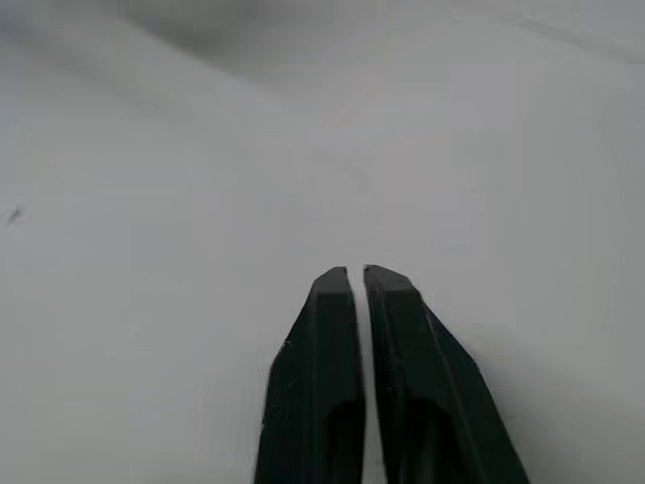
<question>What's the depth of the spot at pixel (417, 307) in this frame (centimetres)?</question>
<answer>Depth: 7.3 cm.</answer>
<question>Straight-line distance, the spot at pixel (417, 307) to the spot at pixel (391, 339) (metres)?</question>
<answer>0.010 m</answer>
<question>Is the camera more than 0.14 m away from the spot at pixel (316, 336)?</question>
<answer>No.</answer>
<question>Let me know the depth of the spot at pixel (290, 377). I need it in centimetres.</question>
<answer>6.4 cm or so.</answer>
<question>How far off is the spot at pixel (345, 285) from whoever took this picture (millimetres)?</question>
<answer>Looks like 81 mm.</answer>
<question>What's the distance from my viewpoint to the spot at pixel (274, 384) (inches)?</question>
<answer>About 2.6 in.</answer>
